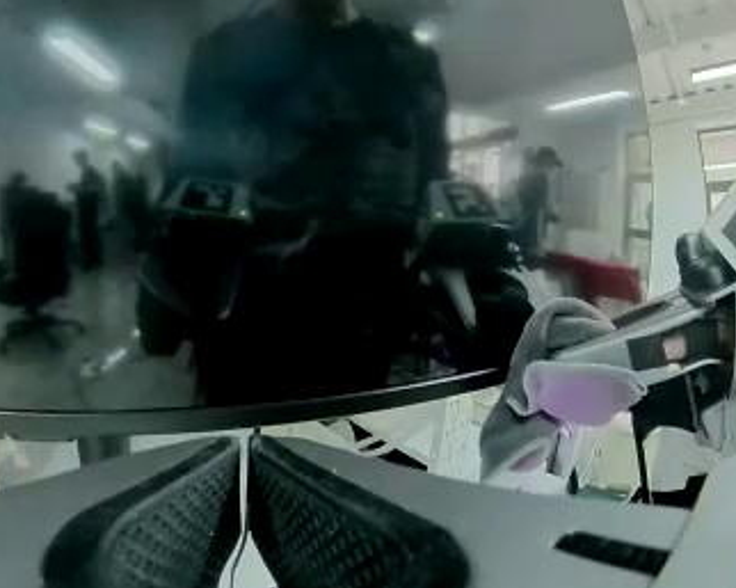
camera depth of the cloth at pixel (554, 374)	0.229 m
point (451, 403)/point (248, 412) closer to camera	point (248, 412)
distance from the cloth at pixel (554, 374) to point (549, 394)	0.014 m
